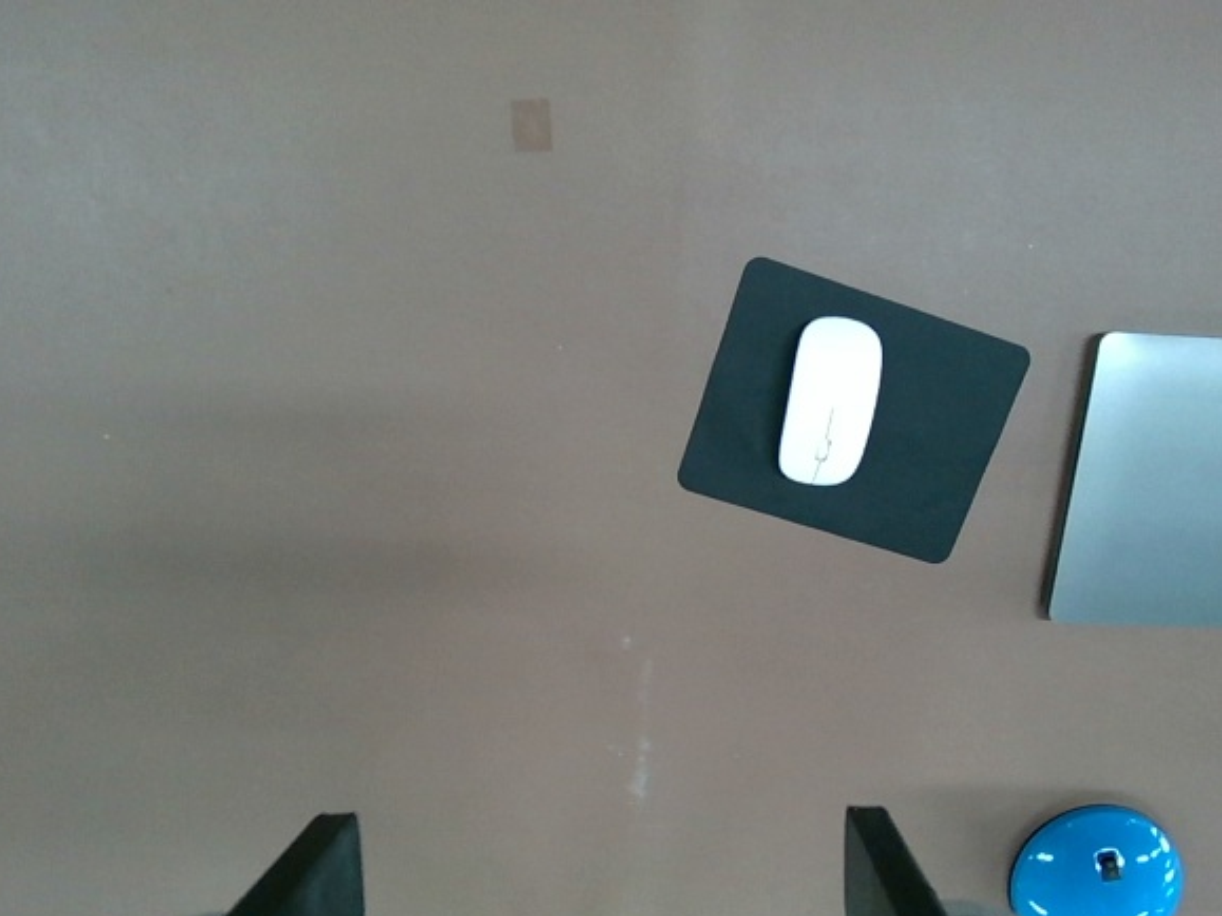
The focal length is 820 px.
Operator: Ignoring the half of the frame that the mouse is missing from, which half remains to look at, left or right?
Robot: right
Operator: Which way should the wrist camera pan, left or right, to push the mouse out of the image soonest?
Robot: left
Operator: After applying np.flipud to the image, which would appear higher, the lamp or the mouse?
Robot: the lamp
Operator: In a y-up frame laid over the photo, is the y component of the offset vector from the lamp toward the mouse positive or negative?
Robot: positive
